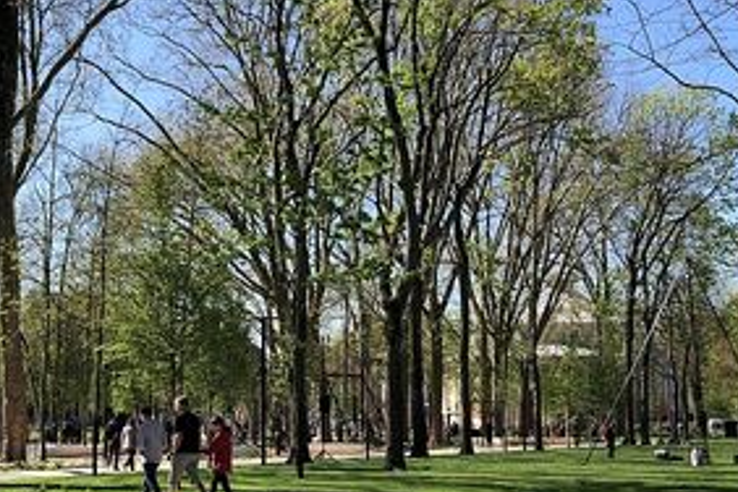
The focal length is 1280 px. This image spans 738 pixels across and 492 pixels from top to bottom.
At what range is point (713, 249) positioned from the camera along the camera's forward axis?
200ft

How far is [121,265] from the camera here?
1635 inches

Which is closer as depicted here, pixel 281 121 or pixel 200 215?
pixel 281 121

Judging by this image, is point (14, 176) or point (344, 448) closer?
point (14, 176)

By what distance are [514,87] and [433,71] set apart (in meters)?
6.36

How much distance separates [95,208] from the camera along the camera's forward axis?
175 feet

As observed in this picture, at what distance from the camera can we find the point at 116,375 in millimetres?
42143

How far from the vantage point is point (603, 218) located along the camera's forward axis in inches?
2243

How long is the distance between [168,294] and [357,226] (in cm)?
1209

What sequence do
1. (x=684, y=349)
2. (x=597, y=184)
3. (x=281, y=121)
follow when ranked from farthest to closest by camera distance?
(x=684, y=349), (x=597, y=184), (x=281, y=121)

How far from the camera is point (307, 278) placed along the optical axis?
33.1 meters

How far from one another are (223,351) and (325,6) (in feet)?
34.9

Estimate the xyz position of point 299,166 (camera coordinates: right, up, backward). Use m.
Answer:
(-1.97, 2.24, -36.33)

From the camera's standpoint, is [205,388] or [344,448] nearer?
[205,388]

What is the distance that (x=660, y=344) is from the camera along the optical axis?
265ft

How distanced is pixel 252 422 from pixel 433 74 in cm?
4724

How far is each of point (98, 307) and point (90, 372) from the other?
35.1ft

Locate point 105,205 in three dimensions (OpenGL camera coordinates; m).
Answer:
(-10.69, 1.65, -51.83)

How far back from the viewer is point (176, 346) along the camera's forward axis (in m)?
35.8

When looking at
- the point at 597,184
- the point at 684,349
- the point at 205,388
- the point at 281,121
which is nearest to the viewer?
the point at 281,121

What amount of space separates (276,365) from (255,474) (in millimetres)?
16057

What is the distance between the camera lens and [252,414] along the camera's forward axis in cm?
7699

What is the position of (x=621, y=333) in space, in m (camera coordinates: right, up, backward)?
(15.52, -5.43, -80.01)
